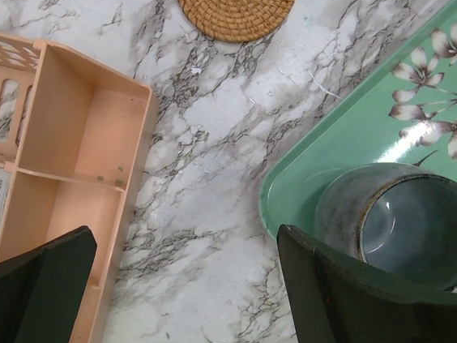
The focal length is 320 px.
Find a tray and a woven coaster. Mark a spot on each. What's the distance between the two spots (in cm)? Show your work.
Tray: at (393, 119), depth ≈ 27.6 cm
Woven coaster: at (228, 18), depth ≈ 27.7 cm
Offset across the image ≈ 17.0 cm
Depth offset = 27.7 - 27.6 = 0.1 cm
Total distance = √(offset across the image² + depth offset²) = √(17.0² + 0.1²) = 17.0 cm
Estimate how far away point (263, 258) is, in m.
0.29
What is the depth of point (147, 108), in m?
0.24
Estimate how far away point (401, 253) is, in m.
0.26
